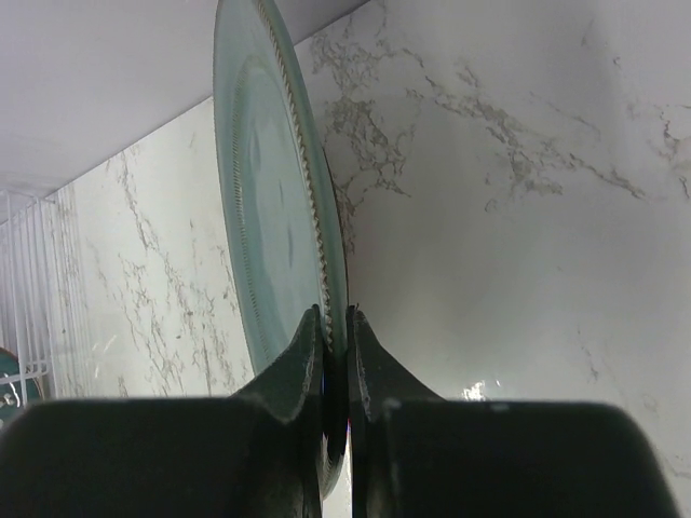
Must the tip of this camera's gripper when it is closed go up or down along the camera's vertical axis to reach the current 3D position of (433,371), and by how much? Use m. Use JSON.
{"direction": "down", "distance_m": 0.036}

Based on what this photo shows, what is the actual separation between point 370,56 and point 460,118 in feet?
0.219

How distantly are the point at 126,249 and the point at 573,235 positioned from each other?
385 mm

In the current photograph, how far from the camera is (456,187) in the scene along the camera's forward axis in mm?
204

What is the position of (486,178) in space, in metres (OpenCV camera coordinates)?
(0.066, -0.038, 0.196)

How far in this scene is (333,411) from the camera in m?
0.103

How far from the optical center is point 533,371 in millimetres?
186

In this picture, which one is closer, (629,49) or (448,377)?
(629,49)

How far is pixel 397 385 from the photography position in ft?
0.267

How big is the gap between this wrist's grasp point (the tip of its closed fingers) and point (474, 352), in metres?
0.087

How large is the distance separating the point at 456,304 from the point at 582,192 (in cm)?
7.4

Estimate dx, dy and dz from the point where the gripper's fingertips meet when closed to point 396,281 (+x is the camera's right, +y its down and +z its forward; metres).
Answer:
(0.030, -0.009, 0.078)

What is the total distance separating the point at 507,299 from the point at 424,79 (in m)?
0.116

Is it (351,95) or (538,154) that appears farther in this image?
(351,95)

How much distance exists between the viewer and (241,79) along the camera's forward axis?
0.208 meters

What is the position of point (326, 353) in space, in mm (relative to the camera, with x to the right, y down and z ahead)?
(-4, 24, 107)

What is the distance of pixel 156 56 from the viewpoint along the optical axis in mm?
263

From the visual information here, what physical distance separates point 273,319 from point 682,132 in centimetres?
20.6

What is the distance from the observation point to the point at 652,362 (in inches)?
6.28

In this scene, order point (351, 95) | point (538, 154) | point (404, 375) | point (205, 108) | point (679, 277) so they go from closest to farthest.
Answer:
point (404, 375)
point (679, 277)
point (538, 154)
point (351, 95)
point (205, 108)

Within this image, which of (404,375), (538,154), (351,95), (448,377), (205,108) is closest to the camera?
(404,375)

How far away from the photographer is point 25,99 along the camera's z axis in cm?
29.5

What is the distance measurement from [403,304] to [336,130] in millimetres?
109

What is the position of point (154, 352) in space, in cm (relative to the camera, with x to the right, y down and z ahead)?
(-17.2, 8.4, 38.3)

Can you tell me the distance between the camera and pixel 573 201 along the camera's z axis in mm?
174

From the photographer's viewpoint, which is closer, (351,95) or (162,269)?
(351,95)

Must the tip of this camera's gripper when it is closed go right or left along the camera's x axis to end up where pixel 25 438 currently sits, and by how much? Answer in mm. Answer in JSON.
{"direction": "left", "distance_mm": 23}
